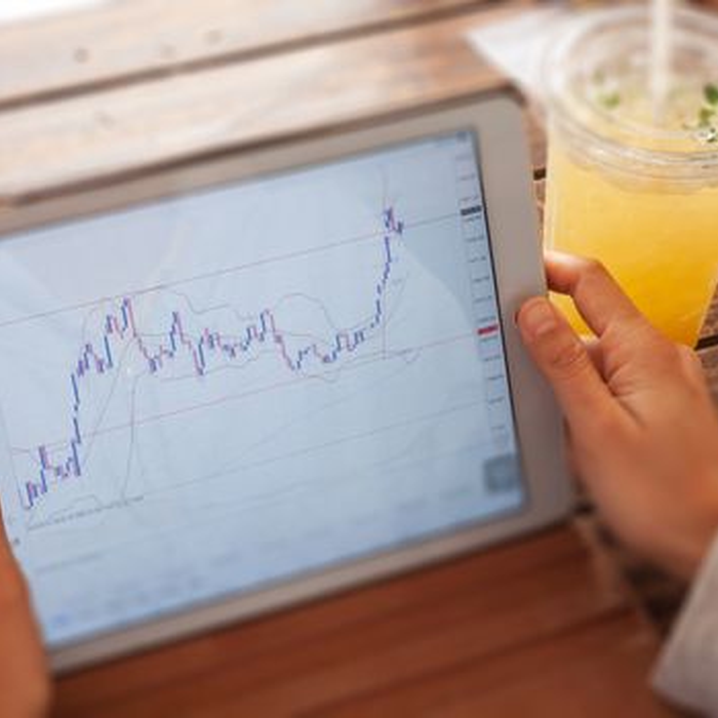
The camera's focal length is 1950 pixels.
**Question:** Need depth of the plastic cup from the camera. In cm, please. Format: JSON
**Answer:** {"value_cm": 71.7}

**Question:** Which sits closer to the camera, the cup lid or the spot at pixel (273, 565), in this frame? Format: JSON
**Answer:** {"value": "spot at pixel (273, 565)"}

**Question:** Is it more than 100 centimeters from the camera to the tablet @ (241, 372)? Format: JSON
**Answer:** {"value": false}

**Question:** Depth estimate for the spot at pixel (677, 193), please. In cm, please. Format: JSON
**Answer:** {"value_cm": 71.6}

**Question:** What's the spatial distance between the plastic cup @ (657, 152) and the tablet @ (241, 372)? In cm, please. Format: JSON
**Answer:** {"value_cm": 17.9}

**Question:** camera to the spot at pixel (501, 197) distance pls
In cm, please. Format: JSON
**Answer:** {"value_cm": 66.5}

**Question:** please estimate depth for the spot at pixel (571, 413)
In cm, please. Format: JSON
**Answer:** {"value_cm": 67.8}

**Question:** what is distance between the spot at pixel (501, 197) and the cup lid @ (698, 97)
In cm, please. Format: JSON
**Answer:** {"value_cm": 18.6}

